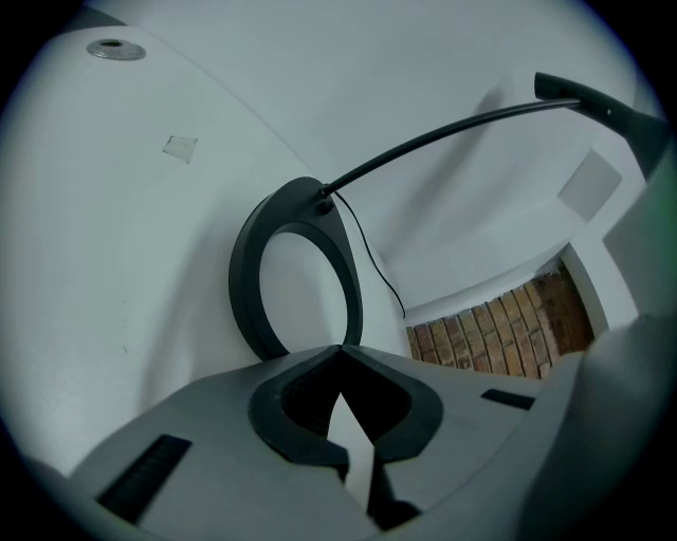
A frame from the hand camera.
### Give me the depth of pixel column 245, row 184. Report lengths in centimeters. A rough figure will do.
about 11 cm

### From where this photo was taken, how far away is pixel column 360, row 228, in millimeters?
about 296 mm

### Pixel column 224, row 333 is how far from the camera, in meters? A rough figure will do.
about 0.07 m

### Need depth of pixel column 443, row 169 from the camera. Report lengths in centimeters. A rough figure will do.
about 23 cm

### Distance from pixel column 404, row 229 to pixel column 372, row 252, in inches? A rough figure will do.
about 4 in

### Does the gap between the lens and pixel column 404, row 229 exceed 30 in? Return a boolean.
false

